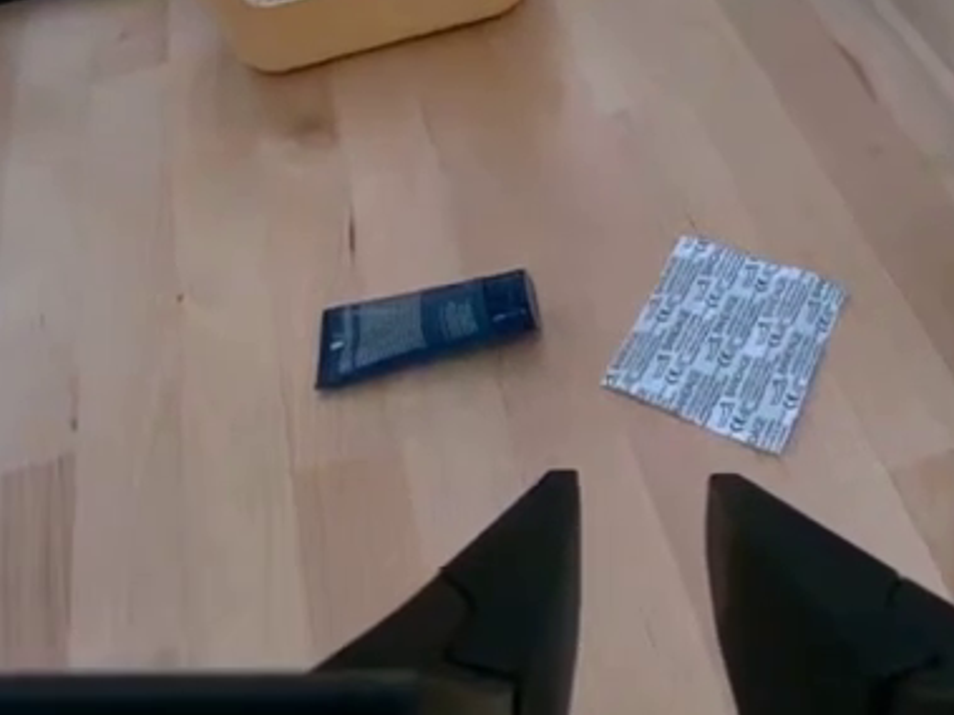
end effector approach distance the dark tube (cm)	25
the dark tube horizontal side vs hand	left
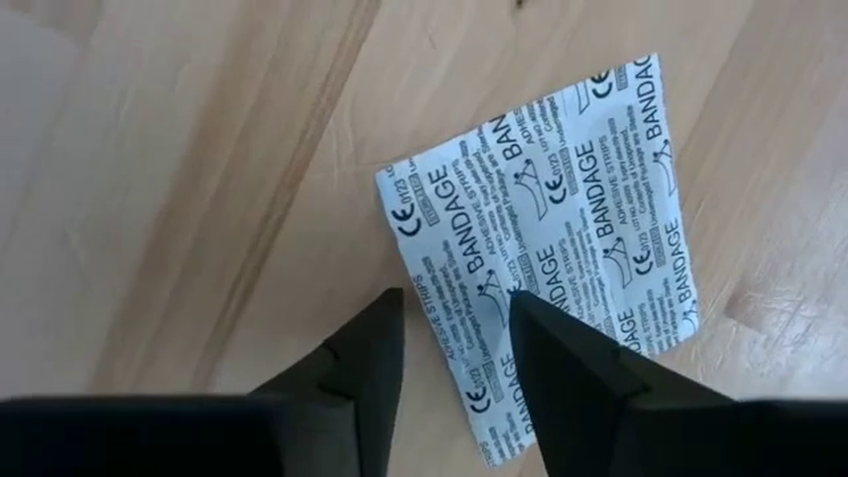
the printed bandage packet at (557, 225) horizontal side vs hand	right
